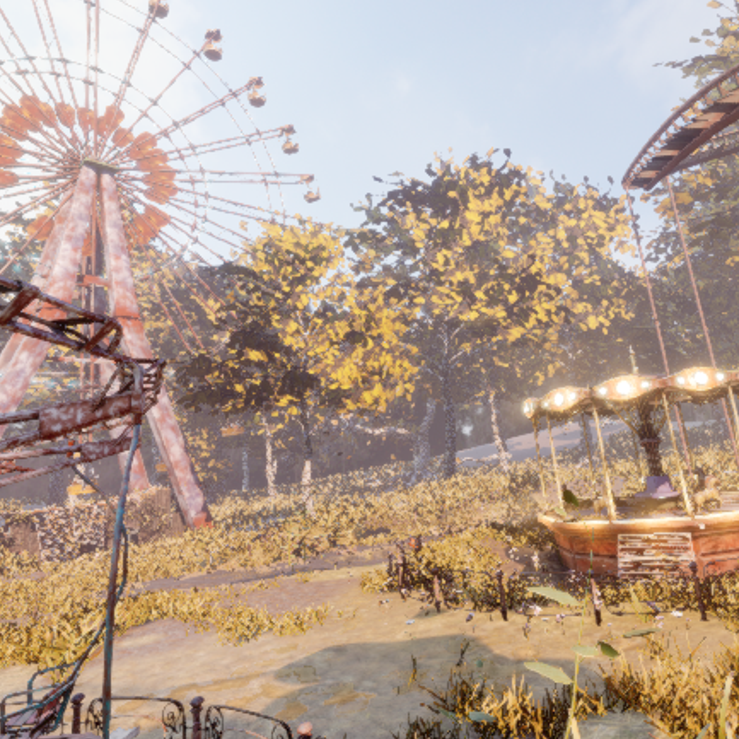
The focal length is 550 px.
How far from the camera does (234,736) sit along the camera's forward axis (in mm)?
8964

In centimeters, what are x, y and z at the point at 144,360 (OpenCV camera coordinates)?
(-139, -9, 371)

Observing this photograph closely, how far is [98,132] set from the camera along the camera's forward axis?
45.4 m

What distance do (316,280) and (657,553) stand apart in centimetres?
2542

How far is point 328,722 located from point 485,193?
1840 inches

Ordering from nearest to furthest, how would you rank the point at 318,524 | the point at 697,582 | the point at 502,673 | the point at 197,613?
the point at 502,673, the point at 697,582, the point at 197,613, the point at 318,524

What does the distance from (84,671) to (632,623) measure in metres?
11.2

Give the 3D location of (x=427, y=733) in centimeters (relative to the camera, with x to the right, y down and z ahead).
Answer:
(80, 442, 735)

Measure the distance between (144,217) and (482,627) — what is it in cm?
4234

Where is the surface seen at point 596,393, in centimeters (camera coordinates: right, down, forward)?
(651, 62, 1498)

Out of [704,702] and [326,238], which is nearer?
[704,702]

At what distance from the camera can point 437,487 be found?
43.9 meters

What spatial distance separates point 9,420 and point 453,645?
405 inches

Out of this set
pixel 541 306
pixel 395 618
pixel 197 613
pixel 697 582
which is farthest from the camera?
pixel 541 306

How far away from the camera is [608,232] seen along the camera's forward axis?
2524 inches

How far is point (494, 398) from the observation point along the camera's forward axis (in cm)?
7632

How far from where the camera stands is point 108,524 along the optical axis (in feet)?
128

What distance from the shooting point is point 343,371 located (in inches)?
1212

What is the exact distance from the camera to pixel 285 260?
113 ft

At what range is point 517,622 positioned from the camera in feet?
39.4

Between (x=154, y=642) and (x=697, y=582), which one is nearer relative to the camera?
(x=697, y=582)

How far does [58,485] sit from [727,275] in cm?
8344

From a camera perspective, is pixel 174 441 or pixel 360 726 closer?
pixel 360 726
